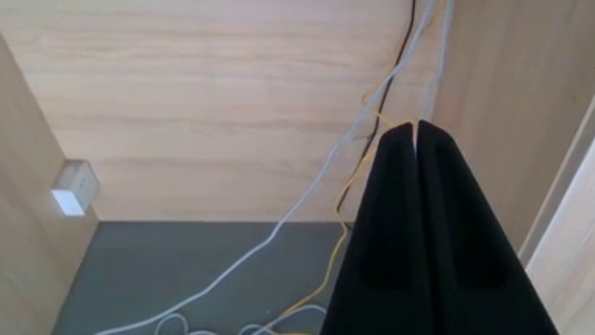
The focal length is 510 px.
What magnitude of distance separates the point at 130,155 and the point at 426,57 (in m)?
0.592

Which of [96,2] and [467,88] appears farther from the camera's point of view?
[96,2]

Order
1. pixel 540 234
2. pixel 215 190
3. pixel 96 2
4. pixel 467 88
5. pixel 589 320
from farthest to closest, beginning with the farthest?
pixel 215 190 > pixel 96 2 > pixel 467 88 > pixel 589 320 > pixel 540 234

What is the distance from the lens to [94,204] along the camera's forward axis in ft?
3.862

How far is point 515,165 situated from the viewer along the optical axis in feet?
1.580

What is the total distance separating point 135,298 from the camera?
109.0 centimetres

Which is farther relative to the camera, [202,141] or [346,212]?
[346,212]

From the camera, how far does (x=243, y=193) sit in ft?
3.662

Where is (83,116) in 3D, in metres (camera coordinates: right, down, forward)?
(-0.372, -0.090, 0.997)

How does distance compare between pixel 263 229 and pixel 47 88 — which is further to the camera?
pixel 263 229

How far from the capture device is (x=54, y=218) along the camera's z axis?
41.00 inches

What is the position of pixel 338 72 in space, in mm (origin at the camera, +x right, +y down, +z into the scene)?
(70, -156, 872)

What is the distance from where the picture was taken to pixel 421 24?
2.520 ft

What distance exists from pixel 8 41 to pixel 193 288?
539mm

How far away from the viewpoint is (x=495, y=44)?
21.77 inches

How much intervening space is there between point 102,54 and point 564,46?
729mm

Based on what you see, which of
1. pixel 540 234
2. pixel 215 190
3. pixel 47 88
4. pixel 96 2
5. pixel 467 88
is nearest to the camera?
pixel 540 234

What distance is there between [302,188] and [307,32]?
368 mm

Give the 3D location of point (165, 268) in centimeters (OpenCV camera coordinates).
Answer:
(-26.3, 20.7, 112.4)

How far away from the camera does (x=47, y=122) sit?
1010 mm

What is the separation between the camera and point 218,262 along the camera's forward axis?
1.121m

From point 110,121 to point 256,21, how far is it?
353 millimetres

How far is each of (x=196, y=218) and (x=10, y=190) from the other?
1.192 ft
